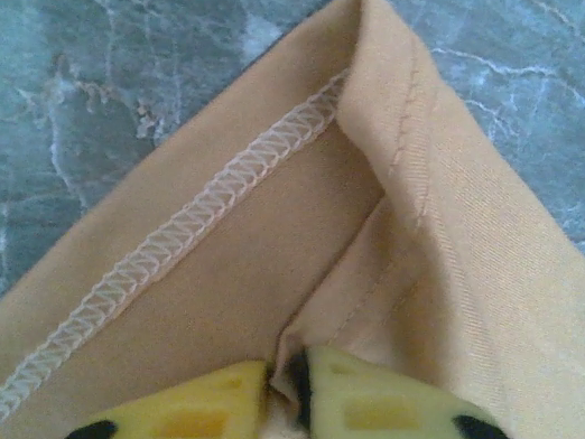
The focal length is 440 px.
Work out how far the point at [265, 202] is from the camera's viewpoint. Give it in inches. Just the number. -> 3.1
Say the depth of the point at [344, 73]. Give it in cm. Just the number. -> 7.5
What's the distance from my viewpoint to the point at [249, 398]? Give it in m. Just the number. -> 0.071
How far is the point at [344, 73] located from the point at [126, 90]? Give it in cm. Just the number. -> 3.6
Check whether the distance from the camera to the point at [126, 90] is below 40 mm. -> No
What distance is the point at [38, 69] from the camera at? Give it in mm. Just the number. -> 65
